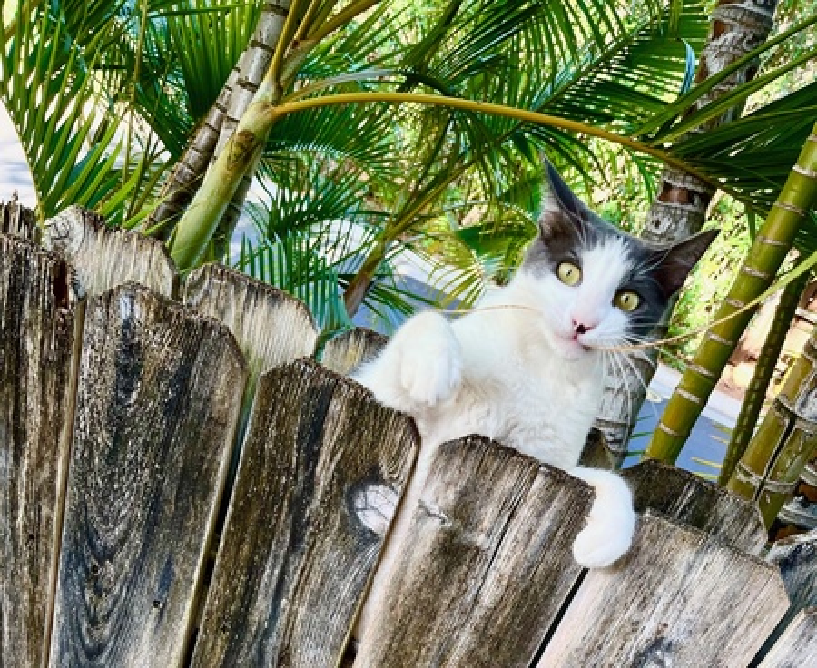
(1) Give me the range from the camera to the weathered wood plank near column 698, row 503.
A) 19.9 in
B) 33.1 in
Solution: B) 33.1 in
(2) Determine whether the green bamboo stalk near column 763, row 376 or the cat near column 536, row 360 is closer to the camera.
A) the cat
B) the green bamboo stalk
Solution: A) the cat
(3) distance the weathered wood plank near column 698, row 503 and the green bamboo stalk near column 763, row 376
A) 3.3 in
B) 6.6 in
C) 13.5 in
D) 1.6 in
Solution: C) 13.5 in
